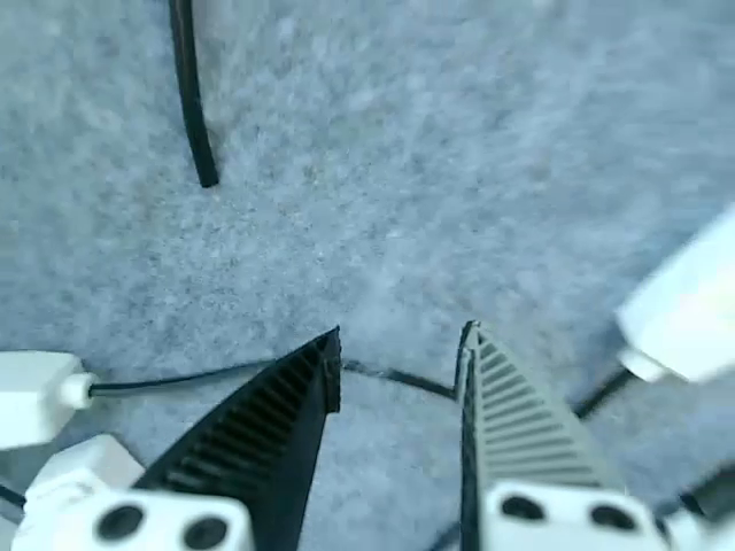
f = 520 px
### Is distance camera to the spot at (46, 350) smaller than 10 inches?
[A] Yes
[B] No
[A] Yes

### Can you tell how far the spot at (358, 124) is from the camera?
[A] 5 inches
[B] 10 inches
[A] 5 inches

### Determine whether the spot at (451, 109) or the spot at (346, 260) is closer to the camera.
[A] the spot at (346, 260)
[B] the spot at (451, 109)
[B] the spot at (451, 109)

### What's the depth to the spot at (562, 123)?
[A] 5 inches
[B] 18 inches
[C] 10 inches
[A] 5 inches

